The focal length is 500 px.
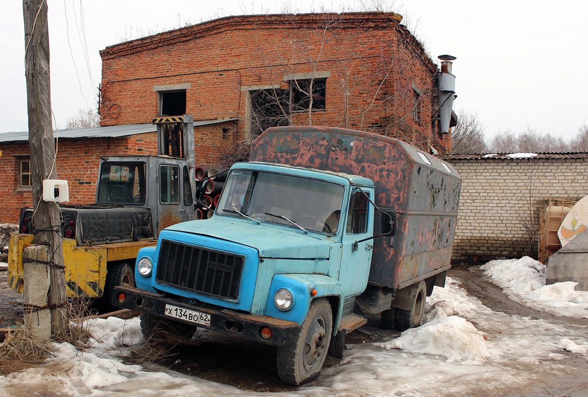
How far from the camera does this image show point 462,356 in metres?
5.96

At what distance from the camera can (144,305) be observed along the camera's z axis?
16.3ft

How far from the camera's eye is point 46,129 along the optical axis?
5230 millimetres

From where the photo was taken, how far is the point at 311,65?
1527 centimetres

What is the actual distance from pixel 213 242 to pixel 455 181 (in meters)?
5.80

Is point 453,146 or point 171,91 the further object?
point 453,146

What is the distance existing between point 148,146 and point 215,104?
421cm

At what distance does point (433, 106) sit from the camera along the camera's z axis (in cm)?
1912

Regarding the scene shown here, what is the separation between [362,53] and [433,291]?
779 centimetres

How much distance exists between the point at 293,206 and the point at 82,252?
3024 millimetres

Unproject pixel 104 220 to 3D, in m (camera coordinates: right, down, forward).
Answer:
(-2.70, 0.32, 7.12)

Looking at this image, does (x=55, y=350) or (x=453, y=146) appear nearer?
(x=55, y=350)

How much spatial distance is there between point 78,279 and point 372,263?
386cm

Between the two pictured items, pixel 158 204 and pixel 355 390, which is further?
pixel 158 204

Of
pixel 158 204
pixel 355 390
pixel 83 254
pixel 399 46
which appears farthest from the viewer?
pixel 399 46

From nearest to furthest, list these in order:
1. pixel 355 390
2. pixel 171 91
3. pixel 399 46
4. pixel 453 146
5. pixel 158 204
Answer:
pixel 355 390
pixel 158 204
pixel 399 46
pixel 171 91
pixel 453 146

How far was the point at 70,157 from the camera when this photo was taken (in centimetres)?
1393

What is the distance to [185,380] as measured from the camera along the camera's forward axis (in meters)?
4.62

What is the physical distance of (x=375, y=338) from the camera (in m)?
7.29

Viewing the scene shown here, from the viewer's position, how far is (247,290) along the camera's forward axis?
4559 millimetres

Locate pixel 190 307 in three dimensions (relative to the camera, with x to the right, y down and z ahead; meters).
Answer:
(-0.97, 1.03, 4.69)

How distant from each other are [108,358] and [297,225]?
91.3 inches

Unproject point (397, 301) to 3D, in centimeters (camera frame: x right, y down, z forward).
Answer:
(159, 159, 769)
